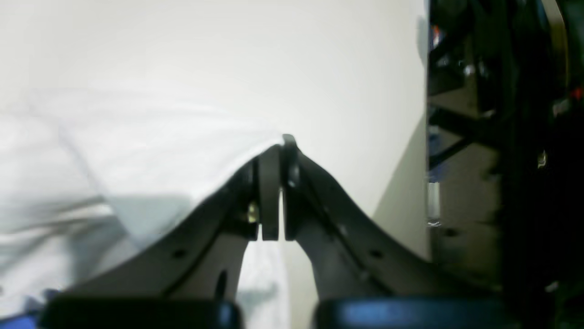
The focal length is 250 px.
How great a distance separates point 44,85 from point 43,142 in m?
0.035

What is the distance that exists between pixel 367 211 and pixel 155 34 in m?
0.279

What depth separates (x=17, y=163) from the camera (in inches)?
5.26

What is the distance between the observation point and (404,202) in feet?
1.187

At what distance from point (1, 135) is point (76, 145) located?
0.037 metres

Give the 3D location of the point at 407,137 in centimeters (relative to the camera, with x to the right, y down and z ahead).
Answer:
(17.6, -4.2, 38.2)

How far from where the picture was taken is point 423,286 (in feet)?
0.159

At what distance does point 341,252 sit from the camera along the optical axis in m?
0.062

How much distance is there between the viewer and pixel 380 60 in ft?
1.157

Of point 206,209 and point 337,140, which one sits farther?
point 337,140

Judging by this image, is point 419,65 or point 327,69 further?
point 419,65

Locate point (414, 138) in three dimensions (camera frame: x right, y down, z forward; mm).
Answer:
(192, -41, 392)

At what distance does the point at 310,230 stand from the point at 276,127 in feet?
0.557

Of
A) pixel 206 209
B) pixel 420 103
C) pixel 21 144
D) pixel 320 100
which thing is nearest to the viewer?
pixel 206 209

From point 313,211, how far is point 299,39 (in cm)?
23.8

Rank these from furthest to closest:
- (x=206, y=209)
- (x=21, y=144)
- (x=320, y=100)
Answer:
(x=320, y=100) → (x=21, y=144) → (x=206, y=209)

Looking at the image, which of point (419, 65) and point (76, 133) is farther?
point (419, 65)

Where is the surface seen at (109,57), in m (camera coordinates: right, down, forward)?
(-0.121, -0.071, 0.164)

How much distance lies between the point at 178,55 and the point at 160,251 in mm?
178

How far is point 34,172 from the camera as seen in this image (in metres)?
0.136

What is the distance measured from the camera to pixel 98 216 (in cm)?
14.1

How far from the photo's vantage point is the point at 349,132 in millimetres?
303

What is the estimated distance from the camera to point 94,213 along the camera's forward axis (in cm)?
14.0
